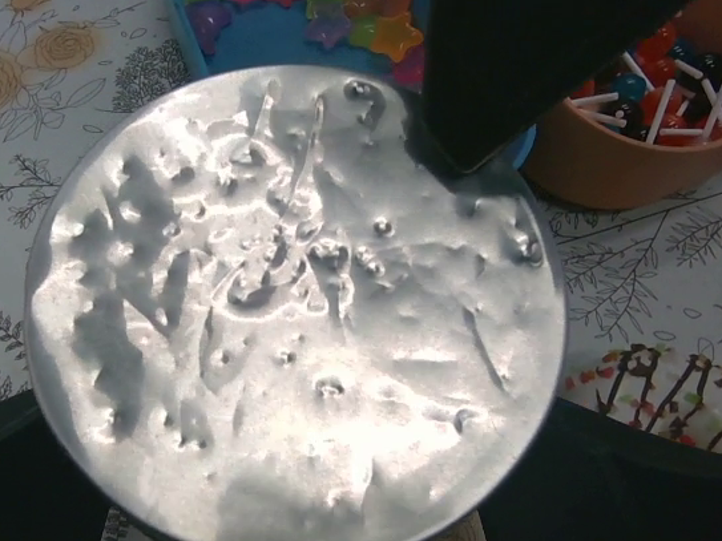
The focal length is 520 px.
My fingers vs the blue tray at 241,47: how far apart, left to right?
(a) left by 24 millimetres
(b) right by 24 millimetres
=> (a) left by 24 millimetres
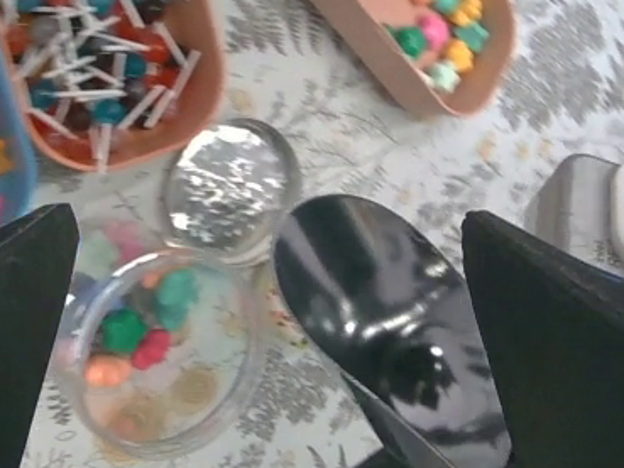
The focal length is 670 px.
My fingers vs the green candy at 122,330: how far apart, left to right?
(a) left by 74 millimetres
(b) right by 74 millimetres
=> (a) left by 74 millimetres
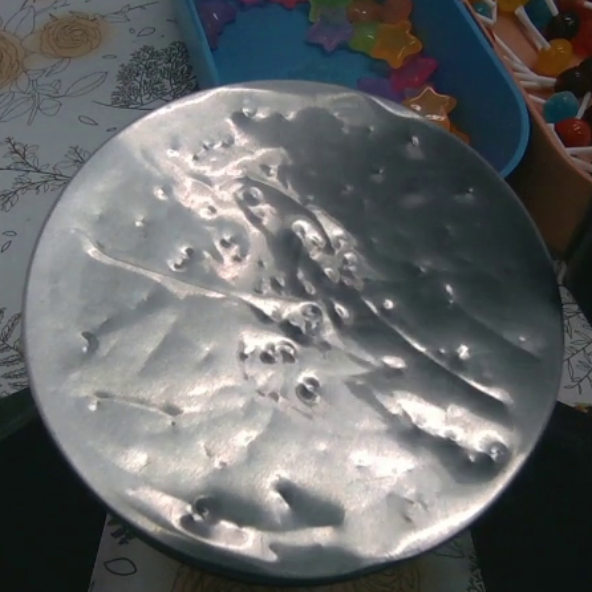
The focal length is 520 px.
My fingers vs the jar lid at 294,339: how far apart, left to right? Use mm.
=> Right by 2 millimetres.
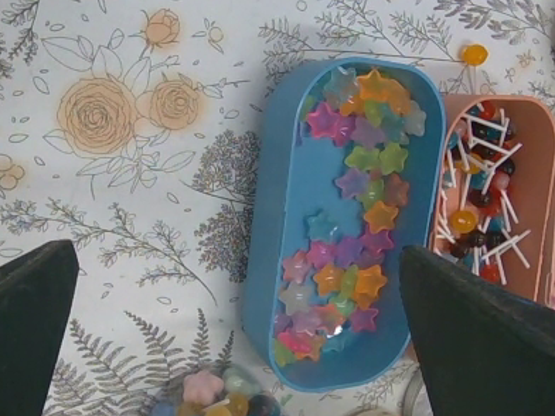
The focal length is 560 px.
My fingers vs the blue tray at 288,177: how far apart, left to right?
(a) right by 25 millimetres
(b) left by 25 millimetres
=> (a) right by 25 millimetres
